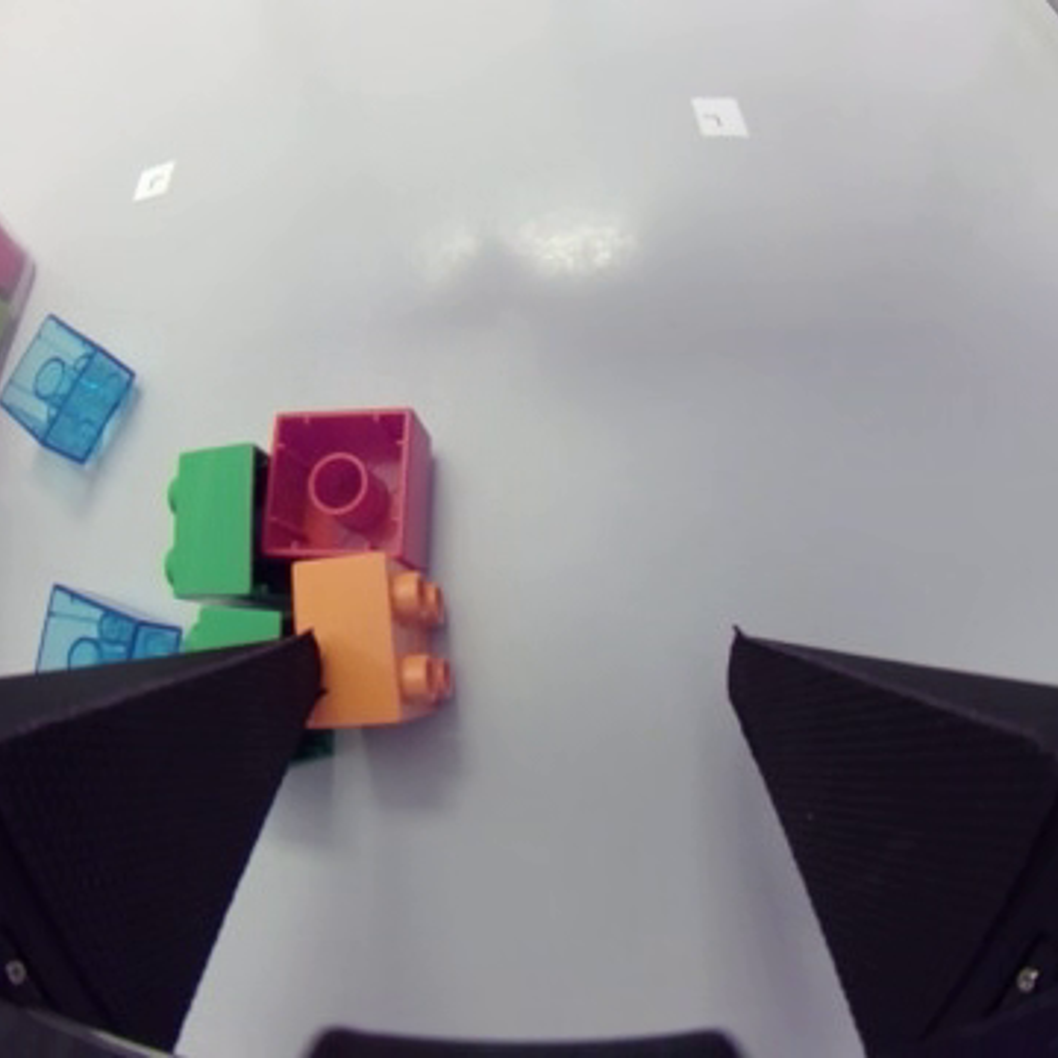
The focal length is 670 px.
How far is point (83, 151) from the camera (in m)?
0.211
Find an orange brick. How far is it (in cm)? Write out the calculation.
Position in the image: (368, 603)
Edge pixels: (362, 553), (381, 723)
Size in the image = √((381 − 362)² + (723 − 553)²) = 171 px
Real size ≈ 3.1 cm
Depth = focal length × real size ÷ size in the image = 670 × 3.1 ÷ 171 = 12.1 cm
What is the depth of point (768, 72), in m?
0.186
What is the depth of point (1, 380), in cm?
18.1
